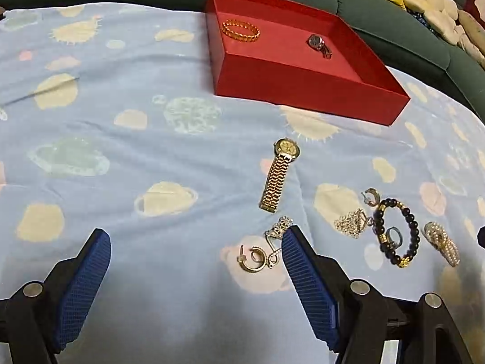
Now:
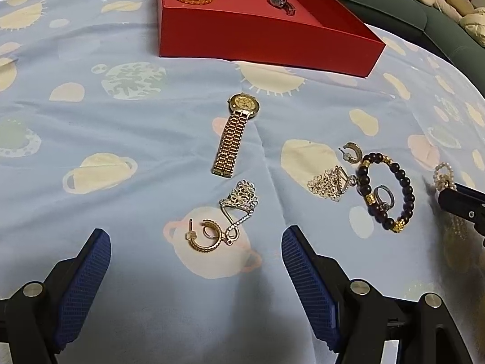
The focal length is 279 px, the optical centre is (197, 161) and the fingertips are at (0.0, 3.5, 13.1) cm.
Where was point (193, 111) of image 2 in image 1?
[244, 151]
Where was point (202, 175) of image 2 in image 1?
[251, 209]
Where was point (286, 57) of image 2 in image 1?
[323, 105]
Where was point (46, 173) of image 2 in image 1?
[117, 194]
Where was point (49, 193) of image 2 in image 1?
[120, 213]
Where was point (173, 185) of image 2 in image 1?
[228, 216]
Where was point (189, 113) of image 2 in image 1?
[241, 152]
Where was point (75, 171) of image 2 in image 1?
[145, 196]
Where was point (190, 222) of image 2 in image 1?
[241, 248]
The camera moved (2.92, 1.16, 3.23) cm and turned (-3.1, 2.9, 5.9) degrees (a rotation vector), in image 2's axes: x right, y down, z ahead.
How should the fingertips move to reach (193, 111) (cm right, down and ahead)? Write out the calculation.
Same point in image 1: (244, 151)
Lens distortion: small
With the camera's turn undone = (244, 151) rotated by (3.1, -2.9, -5.9) degrees = (228, 132)
Shift in x = 228 - 193 = 35 px
Pixels from centre = 228 - 197 = 31 px
Depth = (focal length × move right - pixels from centre × move ahead) / shift = (279 × 2.92 - 31 × 3.23) / 35 = (814.68 - 100.13) / 35 = 714.55 / 35 = 20.4 cm
Right of the camera = (x - centre x) × depth / focal length = (193 - 197) × 20.4 / 279 = -0.3 cm
Down from the camera = (y - centre y) × depth / focal length = (111 - 161) × 20.4 / 279 = -3.7 cm
From the fingertips = (right, down, depth) - fingertips = (-0.3, -3.7, 20.4) - (0.0, 3.5, 13.1) = (-0.3, -7.2, 7.3) cm
Between the fingers? no
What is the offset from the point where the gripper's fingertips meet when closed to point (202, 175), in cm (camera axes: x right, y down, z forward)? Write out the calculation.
Same point in image 1: (251, 209)
Lens distortion: small
With the camera's turn undone = (251, 209) rotated by (3.1, -2.9, -5.9) degrees = (240, 188)
Shift in x = 240 - 202 = 38 px
Pixels from centre = 240 - 197 = 43 px
Depth = (focal length × move right - pixels from centre × move ahead) / shift = (279 × 2.92 - 43 × 3.23) / 38 = (814.68 - 138.89) / 38 = 675.79 / 38 = 17.8 cm
Right of the camera = (x - centre x) × depth / focal length = (202 - 197) × 17.8 / 279 = 0.3 cm
Down from the camera = (y - centre y) × depth / focal length = (175 - 161) × 17.8 / 279 = 0.9 cm
From the fingertips = (right, down, depth) - fingertips = (0.3, 0.9, 17.8) - (0.0, 3.5, 13.1) = (0.3, -2.6, 4.7) cm
Between the fingers? no
